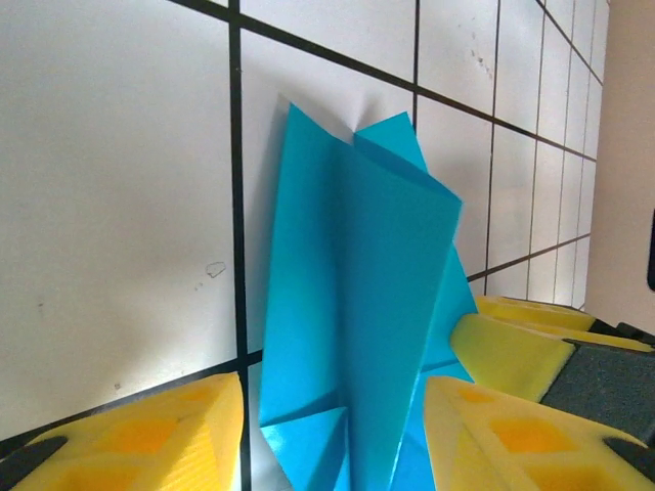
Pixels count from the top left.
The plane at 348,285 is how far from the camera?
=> Around 5.4in
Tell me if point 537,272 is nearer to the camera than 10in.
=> No
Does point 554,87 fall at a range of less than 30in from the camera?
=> Yes
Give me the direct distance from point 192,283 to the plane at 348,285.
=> Around 2.1in
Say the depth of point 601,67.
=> Around 20.7in
